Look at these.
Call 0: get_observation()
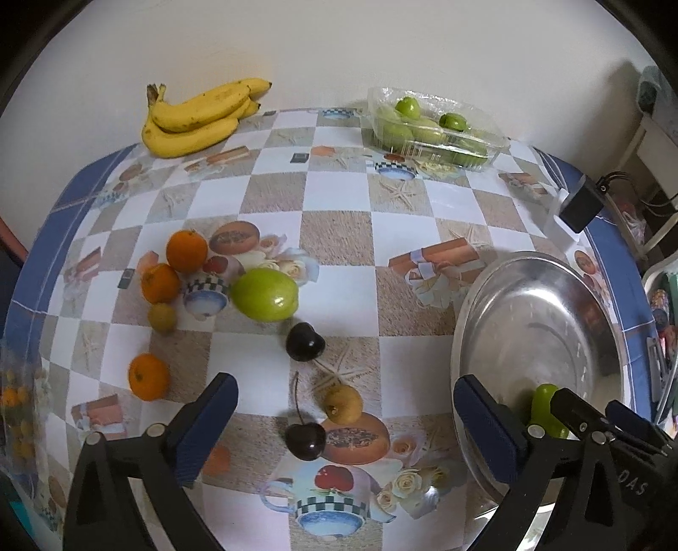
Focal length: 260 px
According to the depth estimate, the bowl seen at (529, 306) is 8 inches from the camera.
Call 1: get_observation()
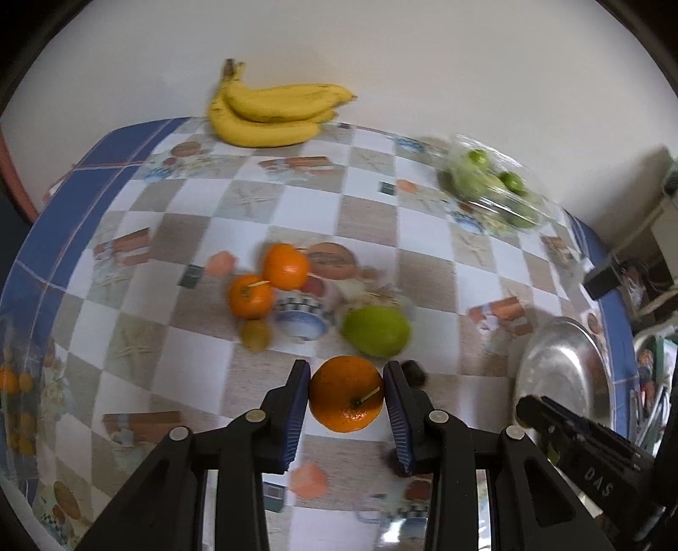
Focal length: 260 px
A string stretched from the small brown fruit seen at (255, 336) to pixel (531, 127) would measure 21 inches.
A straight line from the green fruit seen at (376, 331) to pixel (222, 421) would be 5 inches long.
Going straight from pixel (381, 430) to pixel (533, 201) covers 16 inches.
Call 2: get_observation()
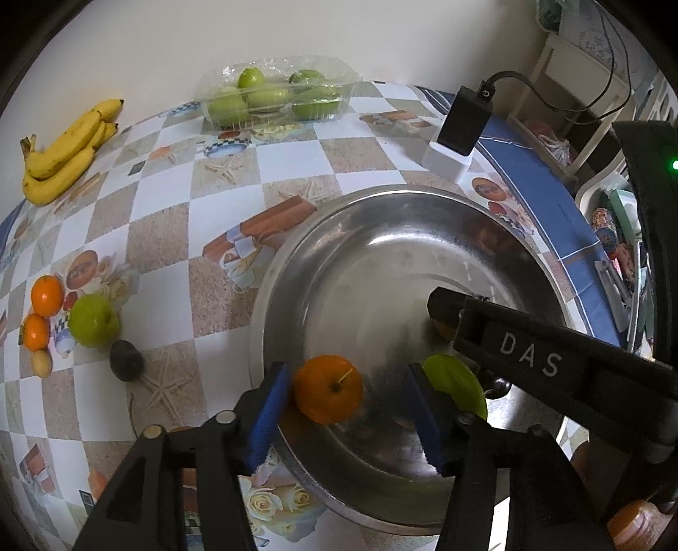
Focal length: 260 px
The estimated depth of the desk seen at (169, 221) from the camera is 7 inches.
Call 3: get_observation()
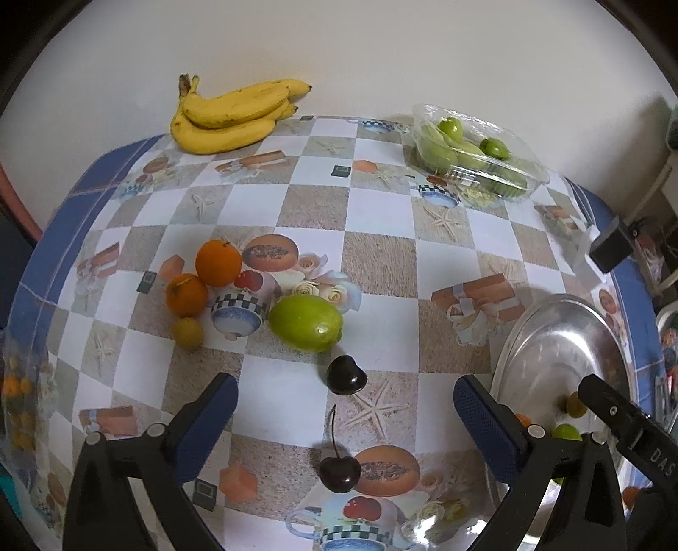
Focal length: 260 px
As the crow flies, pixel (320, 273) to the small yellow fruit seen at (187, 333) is 5 inches.
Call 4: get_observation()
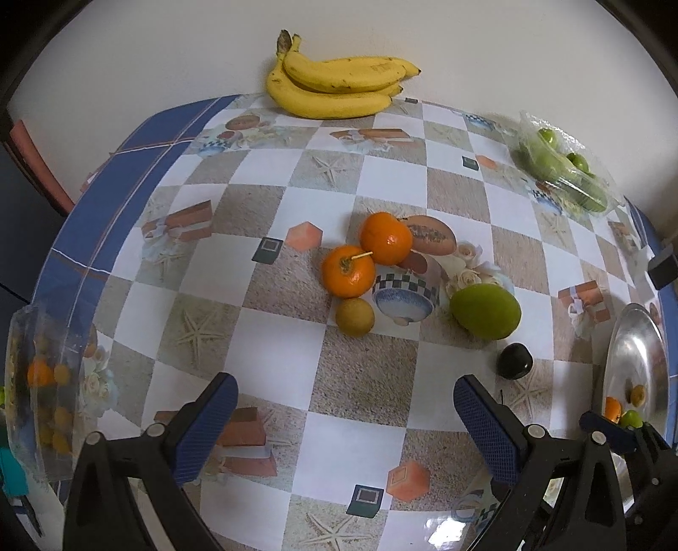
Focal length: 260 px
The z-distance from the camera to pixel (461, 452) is 6 inches.
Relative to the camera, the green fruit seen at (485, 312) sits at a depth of 6 inches.
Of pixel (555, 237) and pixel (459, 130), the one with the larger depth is pixel (459, 130).
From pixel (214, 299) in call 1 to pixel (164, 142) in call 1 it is 13 inches.
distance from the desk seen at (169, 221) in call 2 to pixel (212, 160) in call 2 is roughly 3 inches
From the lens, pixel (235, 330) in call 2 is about 6 inches away.
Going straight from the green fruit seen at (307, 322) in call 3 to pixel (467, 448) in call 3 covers 6 inches.
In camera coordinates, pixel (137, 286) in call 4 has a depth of 8 inches.
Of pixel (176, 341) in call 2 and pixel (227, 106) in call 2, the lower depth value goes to pixel (176, 341) in call 2.
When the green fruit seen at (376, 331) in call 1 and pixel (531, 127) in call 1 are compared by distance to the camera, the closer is the green fruit seen at (376, 331) in call 1.
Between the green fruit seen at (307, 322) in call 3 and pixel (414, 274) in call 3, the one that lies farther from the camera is pixel (414, 274) in call 3.
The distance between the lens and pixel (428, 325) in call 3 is 8 inches.
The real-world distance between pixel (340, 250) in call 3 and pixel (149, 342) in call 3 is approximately 8 inches.
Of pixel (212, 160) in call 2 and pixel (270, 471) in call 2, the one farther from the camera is pixel (212, 160) in call 2.
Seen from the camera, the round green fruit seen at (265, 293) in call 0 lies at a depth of 7 inches.
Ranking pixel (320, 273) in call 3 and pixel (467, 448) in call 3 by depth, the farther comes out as pixel (320, 273) in call 3.
